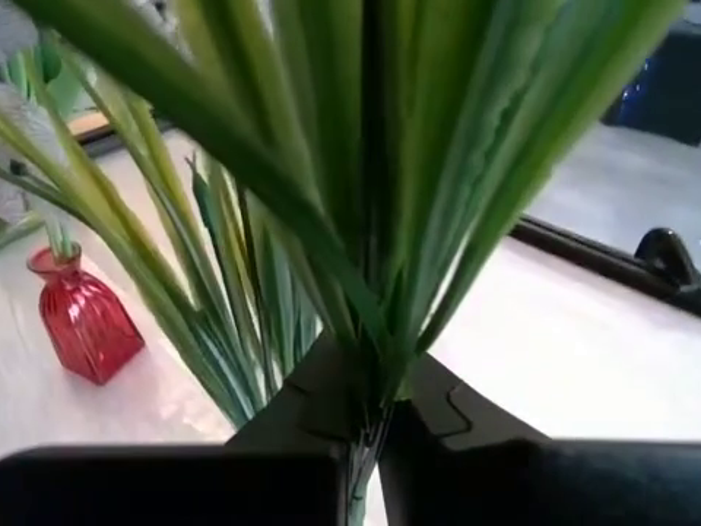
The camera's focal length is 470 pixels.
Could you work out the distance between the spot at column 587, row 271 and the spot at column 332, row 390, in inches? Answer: 17.5 inches.
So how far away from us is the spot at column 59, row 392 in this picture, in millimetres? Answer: 378 millimetres.
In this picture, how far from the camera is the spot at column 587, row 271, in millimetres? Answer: 454 millimetres.
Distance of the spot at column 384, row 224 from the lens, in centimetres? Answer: 7.0 centimetres.
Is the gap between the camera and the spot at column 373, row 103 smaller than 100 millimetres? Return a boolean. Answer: True
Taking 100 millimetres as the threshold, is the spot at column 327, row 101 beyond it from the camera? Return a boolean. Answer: False
